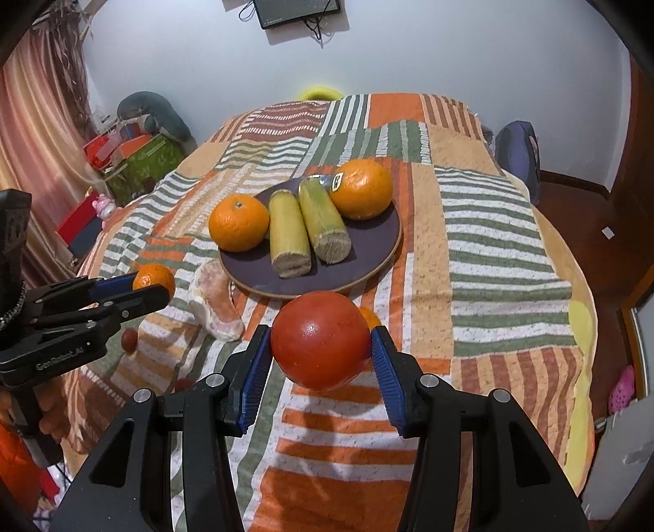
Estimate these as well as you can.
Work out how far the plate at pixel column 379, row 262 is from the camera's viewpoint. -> Roughly 210 mm
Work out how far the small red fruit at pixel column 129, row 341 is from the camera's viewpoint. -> Roughly 204 mm
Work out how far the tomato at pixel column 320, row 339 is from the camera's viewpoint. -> Roughly 101 mm
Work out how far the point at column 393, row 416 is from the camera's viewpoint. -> Roughly 72 mm
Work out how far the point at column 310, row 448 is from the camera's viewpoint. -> Roughly 138 mm
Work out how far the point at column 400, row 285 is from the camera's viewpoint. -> Roughly 202 mm
